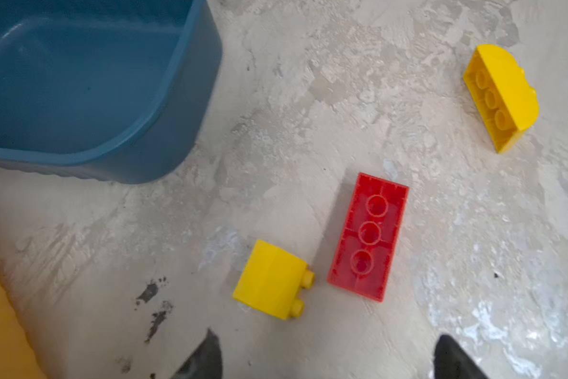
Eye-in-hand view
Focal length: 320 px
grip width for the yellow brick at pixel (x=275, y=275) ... 1.3 inches.
